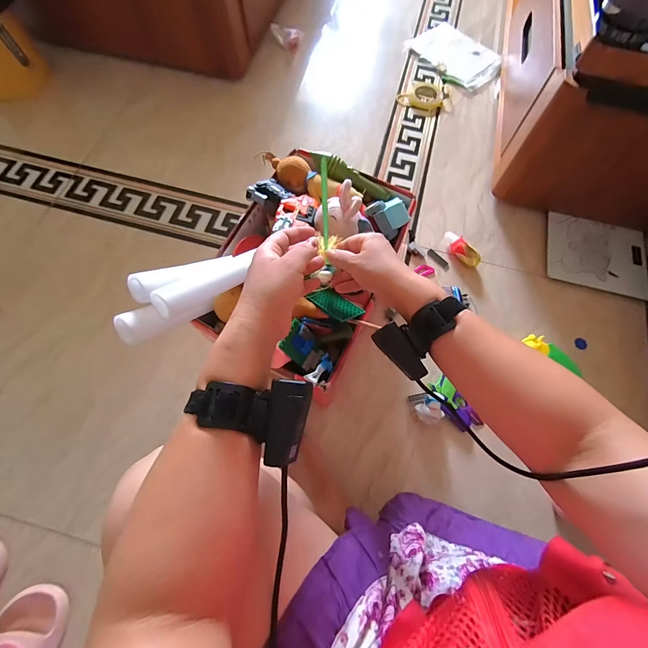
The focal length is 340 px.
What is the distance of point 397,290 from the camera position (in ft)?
1.244

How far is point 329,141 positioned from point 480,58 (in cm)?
68.9

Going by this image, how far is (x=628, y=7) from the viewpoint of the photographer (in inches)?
20.66

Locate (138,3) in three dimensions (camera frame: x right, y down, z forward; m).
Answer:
(-0.552, -0.960, 0.988)

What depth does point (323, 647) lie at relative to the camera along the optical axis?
1.043ft

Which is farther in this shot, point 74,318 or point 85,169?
point 85,169

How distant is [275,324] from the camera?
320 millimetres

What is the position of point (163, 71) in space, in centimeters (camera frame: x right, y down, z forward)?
(-53.1, -84.7, 111.3)

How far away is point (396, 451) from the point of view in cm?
72.4

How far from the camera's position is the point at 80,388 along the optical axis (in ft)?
2.409

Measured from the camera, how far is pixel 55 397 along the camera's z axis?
0.733m

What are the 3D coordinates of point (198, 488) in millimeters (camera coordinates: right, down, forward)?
(-90, 118, 258)

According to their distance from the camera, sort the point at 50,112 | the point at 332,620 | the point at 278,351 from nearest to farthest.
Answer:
the point at 332,620
the point at 278,351
the point at 50,112

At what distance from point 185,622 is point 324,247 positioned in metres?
0.411

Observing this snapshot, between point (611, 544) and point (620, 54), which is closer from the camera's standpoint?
point (611, 544)

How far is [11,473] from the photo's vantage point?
2.249 ft

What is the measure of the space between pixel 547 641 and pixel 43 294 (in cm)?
103.0

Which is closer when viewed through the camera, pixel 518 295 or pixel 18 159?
pixel 518 295

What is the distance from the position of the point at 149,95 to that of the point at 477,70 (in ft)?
3.621

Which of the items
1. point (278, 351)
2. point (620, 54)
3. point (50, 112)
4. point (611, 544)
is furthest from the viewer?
point (50, 112)

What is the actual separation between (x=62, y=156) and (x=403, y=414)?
118.1 cm

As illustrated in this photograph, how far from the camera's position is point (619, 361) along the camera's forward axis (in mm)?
773

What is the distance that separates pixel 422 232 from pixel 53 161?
41.97 inches
